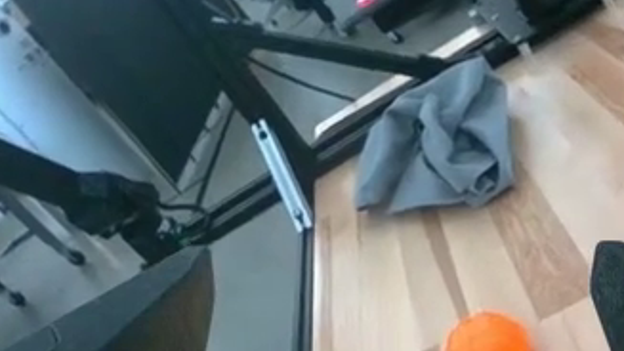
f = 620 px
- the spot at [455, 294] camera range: 477 millimetres.
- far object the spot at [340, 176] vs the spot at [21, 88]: The spot at [21, 88].
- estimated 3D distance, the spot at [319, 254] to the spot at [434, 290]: 183 millimetres.
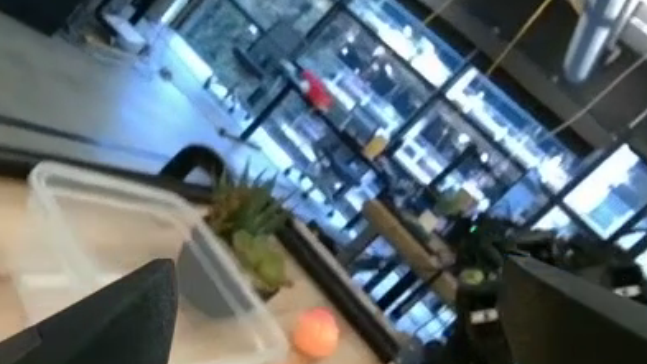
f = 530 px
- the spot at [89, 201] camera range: 373 millimetres.
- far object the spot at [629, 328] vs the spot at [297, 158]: The spot at [297, 158].
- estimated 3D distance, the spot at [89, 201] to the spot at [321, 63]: 4282 millimetres.
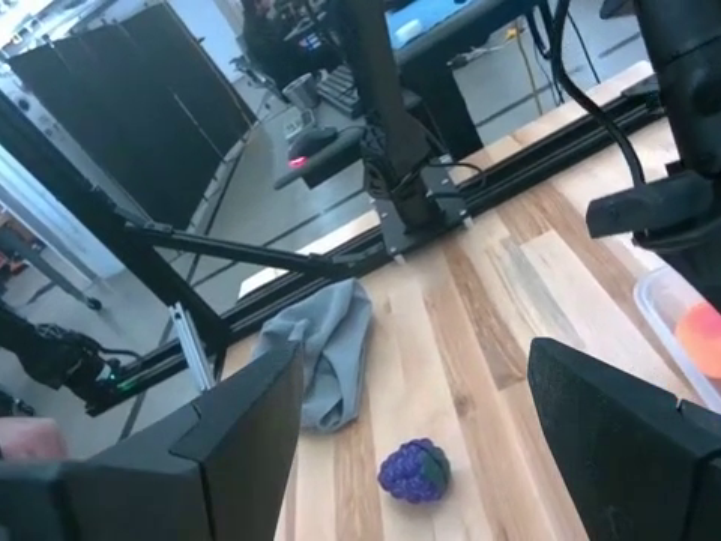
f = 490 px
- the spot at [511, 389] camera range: 439 millimetres.
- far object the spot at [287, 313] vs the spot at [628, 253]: The spot at [287, 313].
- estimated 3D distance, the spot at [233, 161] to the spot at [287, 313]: 4646 millimetres.
